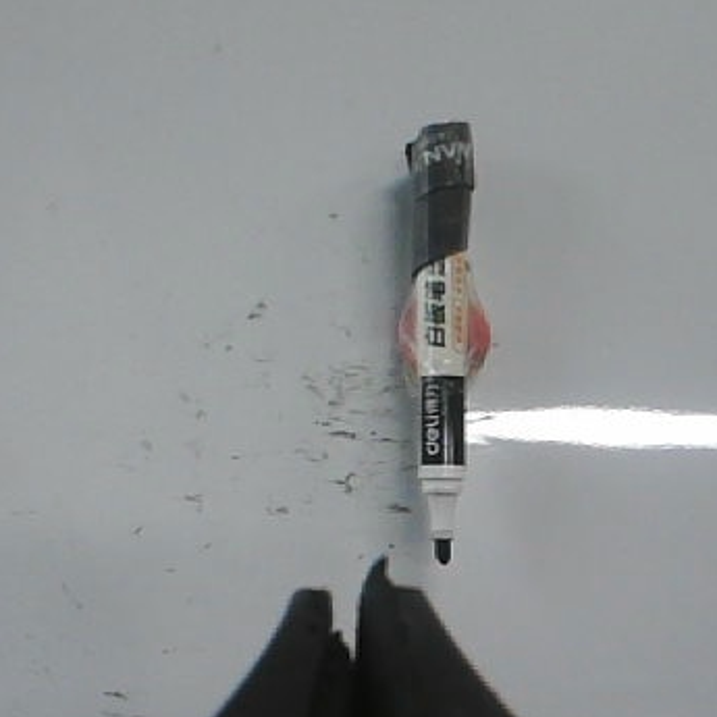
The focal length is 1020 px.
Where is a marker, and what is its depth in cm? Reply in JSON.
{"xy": [441, 329], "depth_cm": 31.7}
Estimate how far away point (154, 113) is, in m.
0.350
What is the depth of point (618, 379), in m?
0.340
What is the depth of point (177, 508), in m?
0.342
